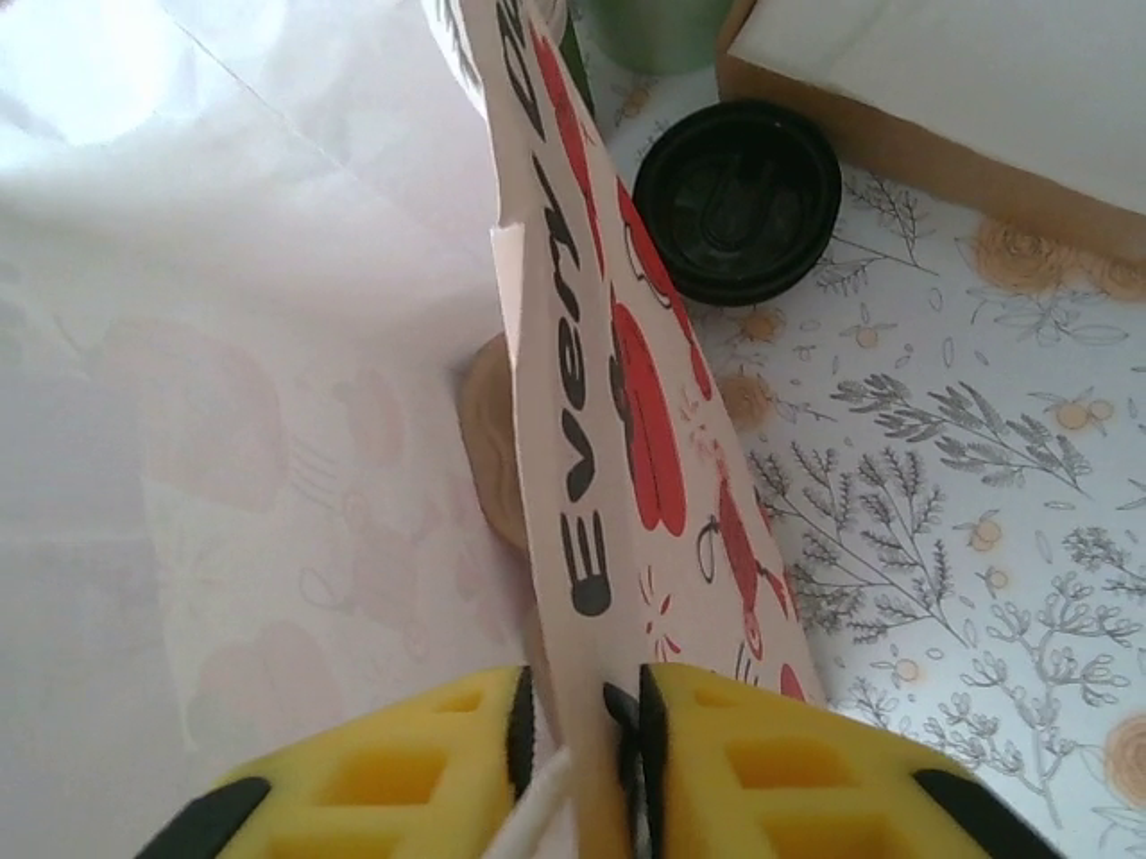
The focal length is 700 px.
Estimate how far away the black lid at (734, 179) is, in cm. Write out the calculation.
True size ≈ 9.2 cm
Edges: (700, 111), (788, 287)
Size in the image = sqrt((788 - 700)^2 + (287 - 111)^2) = 197 px
Distance from the camera = focal length * true size / size in the image = 700 * 9.2 / 197 = 32.7 cm
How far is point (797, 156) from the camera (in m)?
0.30
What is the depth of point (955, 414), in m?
0.31
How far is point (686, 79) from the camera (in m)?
0.35
